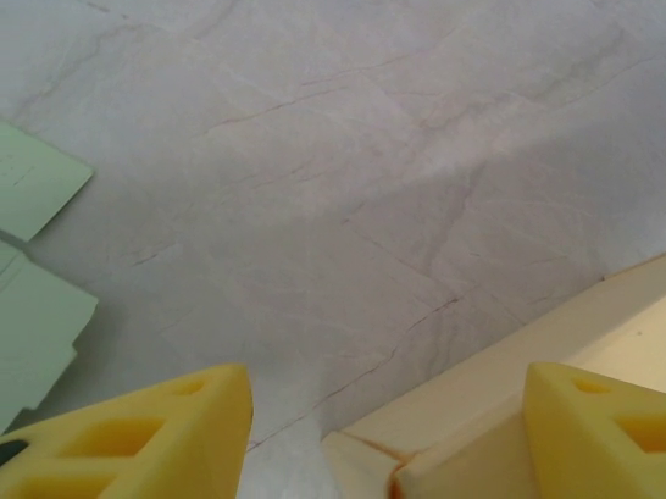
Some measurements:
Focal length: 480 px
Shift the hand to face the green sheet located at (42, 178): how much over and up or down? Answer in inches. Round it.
left by 5; up by 0
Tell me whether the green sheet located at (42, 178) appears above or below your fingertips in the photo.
above
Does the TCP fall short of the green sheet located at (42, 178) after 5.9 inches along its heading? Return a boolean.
false
